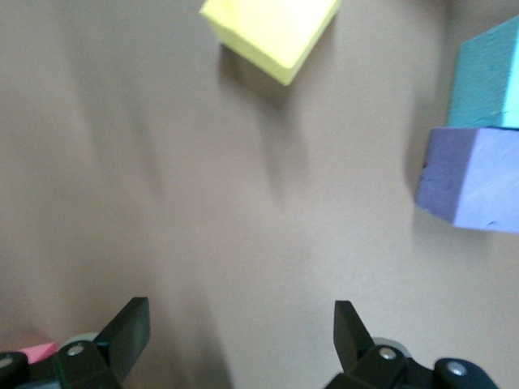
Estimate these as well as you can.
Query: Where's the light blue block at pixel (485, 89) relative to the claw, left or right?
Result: Easy: right.
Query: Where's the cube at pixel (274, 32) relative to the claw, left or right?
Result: Easy: right.
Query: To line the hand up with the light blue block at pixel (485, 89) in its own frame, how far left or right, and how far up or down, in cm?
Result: It's 15.0 centimetres to the right and 12.7 centimetres up.
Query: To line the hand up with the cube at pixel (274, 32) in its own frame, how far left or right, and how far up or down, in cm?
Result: To line the gripper up with the cube at pixel (274, 32) in its own frame, it should move 1.7 centimetres to the right and 15.1 centimetres up.
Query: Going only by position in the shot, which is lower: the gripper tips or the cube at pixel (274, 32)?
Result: In the shot, the gripper tips appear lower than the cube at pixel (274, 32).
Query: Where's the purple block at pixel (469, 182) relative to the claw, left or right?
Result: Easy: right.
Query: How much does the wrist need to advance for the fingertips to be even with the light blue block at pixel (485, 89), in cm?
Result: 4.2 centimetres more.
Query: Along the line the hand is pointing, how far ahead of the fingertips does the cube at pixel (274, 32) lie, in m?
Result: I'd say 0.020 metres.
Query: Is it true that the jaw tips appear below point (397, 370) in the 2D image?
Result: No.
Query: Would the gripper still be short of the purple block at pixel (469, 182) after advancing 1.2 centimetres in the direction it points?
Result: Yes
